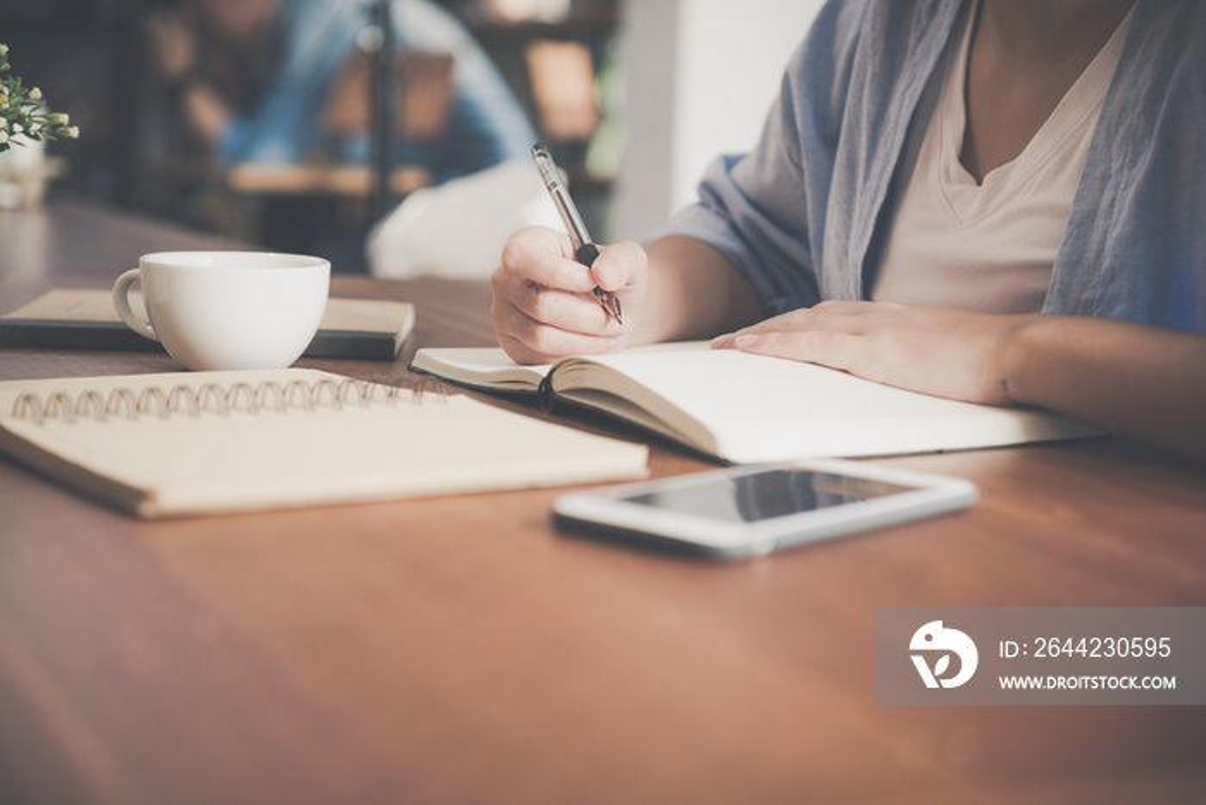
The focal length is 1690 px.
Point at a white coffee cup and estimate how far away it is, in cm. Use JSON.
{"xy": [228, 305], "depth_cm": 72.8}
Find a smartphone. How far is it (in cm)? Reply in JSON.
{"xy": [760, 505], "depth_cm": 55.7}
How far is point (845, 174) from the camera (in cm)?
100.6
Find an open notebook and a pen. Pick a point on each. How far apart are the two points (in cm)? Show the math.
Open notebook: at (755, 404), depth ≈ 65.2 cm
Pen: at (572, 224), depth ≈ 80.2 cm
Offset across the image ≈ 11.2 cm
Depth offset = 80.2 − 65.2 = 15.0 cm
Total distance = √(offset across the image² + depth offset²) = √(11.2² + 15.0²) = 18.7 cm
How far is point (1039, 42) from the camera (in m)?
0.911
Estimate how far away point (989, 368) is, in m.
0.703
